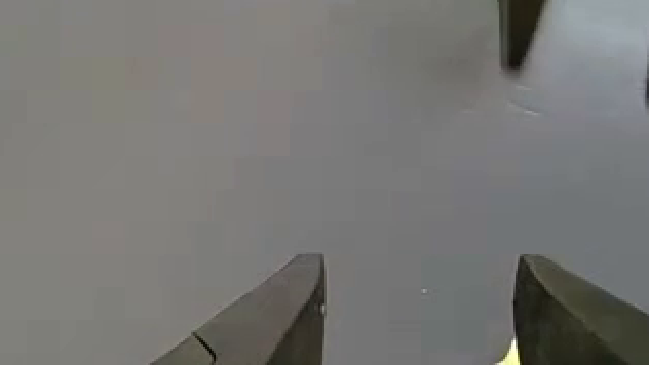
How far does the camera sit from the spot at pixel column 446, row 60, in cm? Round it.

Looks like 27 cm.

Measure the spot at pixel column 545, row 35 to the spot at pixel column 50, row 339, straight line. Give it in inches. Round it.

I'd say 9 in.

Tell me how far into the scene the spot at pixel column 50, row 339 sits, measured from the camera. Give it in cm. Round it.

Roughly 19 cm from the viewpoint.

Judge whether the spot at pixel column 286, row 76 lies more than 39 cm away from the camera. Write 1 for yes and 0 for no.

0

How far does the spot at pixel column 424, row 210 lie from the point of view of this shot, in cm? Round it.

Somewhere near 23 cm.

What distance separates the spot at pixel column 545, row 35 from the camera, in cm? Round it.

Around 28 cm.

